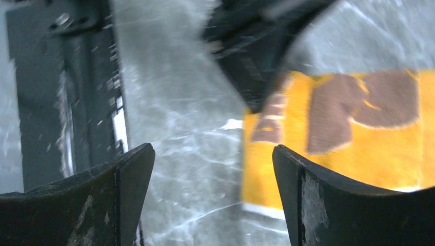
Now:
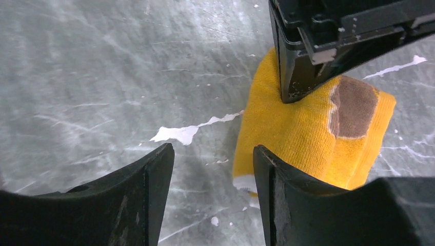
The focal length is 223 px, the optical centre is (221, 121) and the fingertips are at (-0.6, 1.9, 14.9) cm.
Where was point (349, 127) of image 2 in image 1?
[398, 116]
